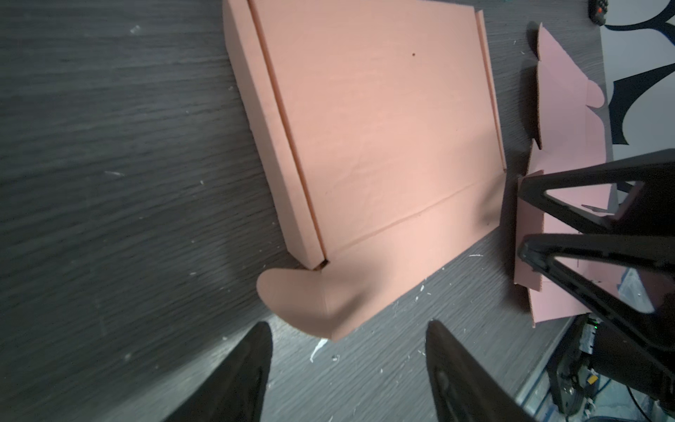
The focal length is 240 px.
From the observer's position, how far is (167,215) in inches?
4.09

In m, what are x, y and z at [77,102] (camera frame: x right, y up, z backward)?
(-0.103, 0.035, -0.090)

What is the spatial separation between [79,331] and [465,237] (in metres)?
0.19

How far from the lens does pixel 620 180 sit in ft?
0.47

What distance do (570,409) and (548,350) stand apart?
7.9cm

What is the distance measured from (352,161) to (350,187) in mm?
10

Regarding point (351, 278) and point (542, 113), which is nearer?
point (351, 278)

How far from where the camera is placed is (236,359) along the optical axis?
0.08 metres

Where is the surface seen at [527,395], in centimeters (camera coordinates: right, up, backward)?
(20.1, -20.2, -26.2)

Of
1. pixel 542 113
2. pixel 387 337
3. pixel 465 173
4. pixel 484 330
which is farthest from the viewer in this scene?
pixel 542 113

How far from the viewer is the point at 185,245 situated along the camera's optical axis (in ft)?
0.35

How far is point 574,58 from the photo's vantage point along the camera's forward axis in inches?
13.22

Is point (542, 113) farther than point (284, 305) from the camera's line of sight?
Yes

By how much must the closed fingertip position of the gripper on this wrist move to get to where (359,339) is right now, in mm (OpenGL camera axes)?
(10, -33, -60)

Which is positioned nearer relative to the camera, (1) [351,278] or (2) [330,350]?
(1) [351,278]

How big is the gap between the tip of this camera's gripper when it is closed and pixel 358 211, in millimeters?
48

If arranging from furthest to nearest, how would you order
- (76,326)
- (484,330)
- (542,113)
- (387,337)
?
(542,113) → (484,330) → (387,337) → (76,326)

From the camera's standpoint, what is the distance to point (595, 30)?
378 mm

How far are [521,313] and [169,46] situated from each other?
35.7 cm

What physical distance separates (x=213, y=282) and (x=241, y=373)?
0.160ft

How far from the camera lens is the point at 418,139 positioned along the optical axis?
12.3 centimetres

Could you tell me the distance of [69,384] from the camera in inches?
3.51

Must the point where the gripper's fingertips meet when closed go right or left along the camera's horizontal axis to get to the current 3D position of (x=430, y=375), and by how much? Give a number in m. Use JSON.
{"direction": "right", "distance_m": 0.031}

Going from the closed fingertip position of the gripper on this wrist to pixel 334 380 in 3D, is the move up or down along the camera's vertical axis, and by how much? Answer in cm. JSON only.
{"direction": "down", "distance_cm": 5.2}

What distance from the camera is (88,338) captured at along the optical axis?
0.301 ft

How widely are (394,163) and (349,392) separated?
0.14 metres

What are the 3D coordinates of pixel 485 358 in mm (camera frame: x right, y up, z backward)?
(131, -139, -223)
